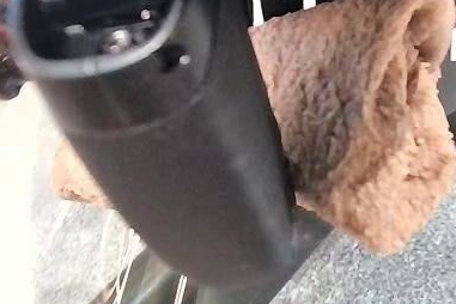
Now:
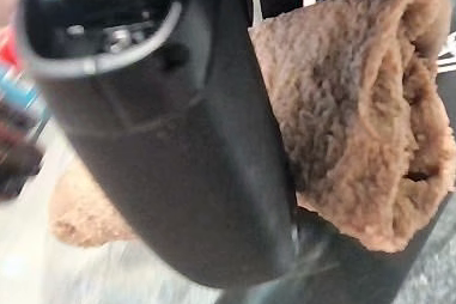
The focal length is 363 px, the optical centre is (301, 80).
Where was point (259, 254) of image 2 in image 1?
on the gripper
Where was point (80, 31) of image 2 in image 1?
on the gripper
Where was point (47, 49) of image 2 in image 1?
on the gripper
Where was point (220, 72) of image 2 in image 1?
on the gripper
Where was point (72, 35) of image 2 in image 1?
on the gripper
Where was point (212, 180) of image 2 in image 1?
on the gripper
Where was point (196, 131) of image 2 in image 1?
on the gripper
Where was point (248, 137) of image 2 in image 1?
on the gripper
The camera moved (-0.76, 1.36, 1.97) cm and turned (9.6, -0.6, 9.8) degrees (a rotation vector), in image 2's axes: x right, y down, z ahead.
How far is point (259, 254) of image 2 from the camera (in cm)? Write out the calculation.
Match in image 1: it moves with the camera, so can't triangulate
Estimated depth ≈ 8.2 cm
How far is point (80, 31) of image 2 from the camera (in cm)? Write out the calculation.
Match in image 1: it moves with the camera, so can't triangulate
Estimated depth ≈ 5.9 cm
